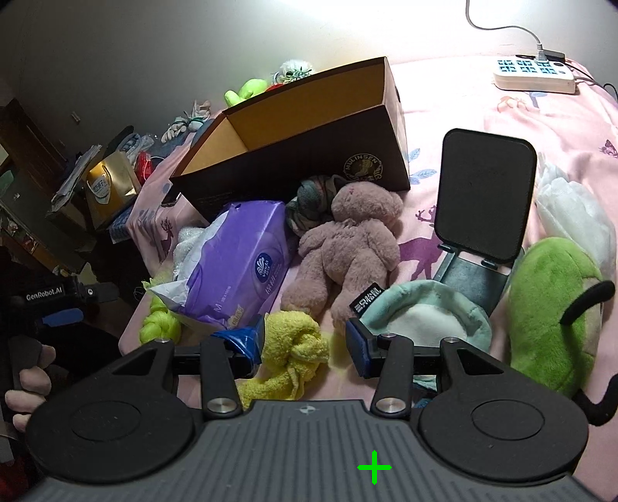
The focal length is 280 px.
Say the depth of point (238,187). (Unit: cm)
35.9 centimetres
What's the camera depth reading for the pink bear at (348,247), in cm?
25.4 centimetres
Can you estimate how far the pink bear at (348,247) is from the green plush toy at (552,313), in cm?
17.6 centimetres
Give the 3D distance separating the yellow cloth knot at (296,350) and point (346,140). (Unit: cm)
20.7 centimetres
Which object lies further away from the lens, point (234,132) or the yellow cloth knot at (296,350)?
Point (234,132)
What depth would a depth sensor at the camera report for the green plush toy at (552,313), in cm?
11.4 centimetres
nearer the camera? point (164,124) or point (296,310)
Point (296,310)
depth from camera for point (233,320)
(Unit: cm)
24.9 centimetres
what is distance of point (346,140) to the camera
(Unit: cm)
28.1 centimetres
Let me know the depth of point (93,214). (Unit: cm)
84.4 centimetres
